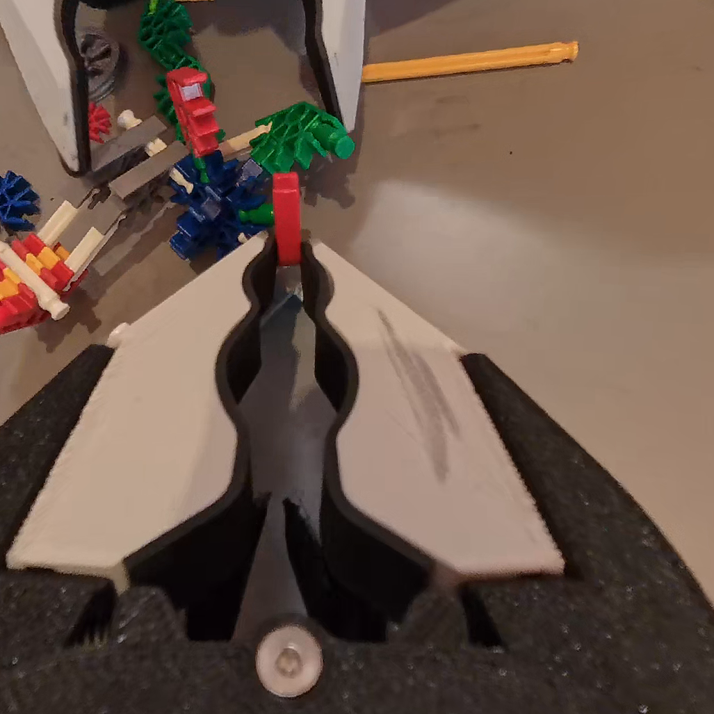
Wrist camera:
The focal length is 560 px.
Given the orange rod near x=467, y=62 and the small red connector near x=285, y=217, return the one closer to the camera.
small red connector

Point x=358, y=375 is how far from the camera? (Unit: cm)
9.3

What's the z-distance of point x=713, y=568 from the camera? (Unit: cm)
14.8

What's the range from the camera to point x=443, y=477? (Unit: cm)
7.8

